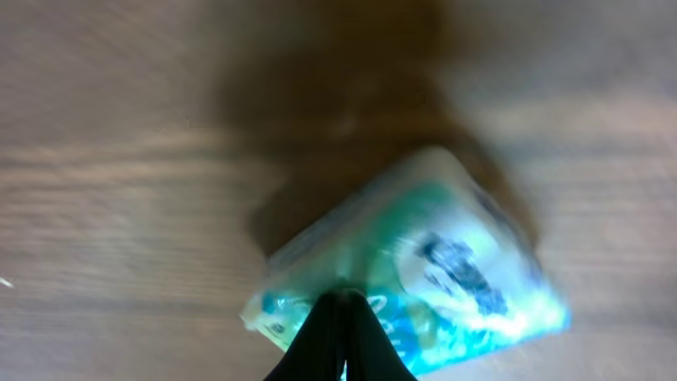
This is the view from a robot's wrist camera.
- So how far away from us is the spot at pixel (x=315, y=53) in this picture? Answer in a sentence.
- In this image, the depth of the spot at pixel (x=315, y=53) is roughly 8.3 centimetres.
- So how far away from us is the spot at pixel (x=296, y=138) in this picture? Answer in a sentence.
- In this image, the depth of the spot at pixel (x=296, y=138) is roughly 9.5 centimetres.
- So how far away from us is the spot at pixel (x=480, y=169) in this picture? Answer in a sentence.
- In this image, the depth of the spot at pixel (x=480, y=169) is roughly 9.1 centimetres.
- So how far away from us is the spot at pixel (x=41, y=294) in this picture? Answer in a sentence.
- In this image, the depth of the spot at pixel (x=41, y=294) is roughly 16.1 centimetres.
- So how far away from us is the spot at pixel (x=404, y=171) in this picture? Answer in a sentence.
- In this image, the depth of the spot at pixel (x=404, y=171) is roughly 9.2 centimetres.
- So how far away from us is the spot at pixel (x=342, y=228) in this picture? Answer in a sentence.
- In this image, the depth of the spot at pixel (x=342, y=228) is roughly 10.0 centimetres.
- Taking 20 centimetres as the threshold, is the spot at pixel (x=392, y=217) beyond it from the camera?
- No.
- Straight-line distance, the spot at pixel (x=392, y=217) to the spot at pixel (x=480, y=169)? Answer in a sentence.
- A string stretched from the spot at pixel (x=392, y=217) to the spot at pixel (x=480, y=169) would measure 2.7 centimetres.
